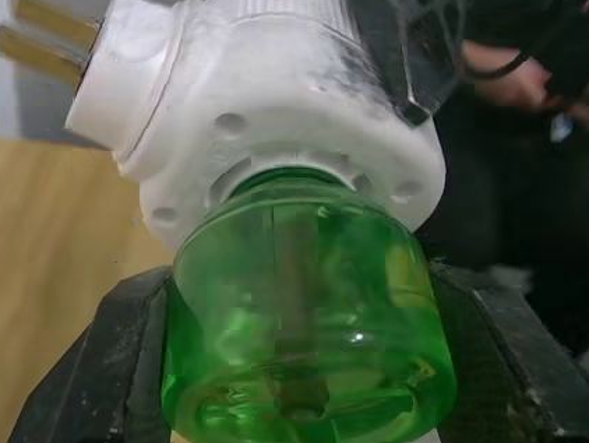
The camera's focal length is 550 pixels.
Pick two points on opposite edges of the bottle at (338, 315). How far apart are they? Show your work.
Physical span ~ 3.9 cm
Edges: (168, 315), (438, 315)
Span in pixels = 438 - 168 = 270 px
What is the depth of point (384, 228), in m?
0.080
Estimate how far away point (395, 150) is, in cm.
9.4
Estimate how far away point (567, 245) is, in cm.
92.6
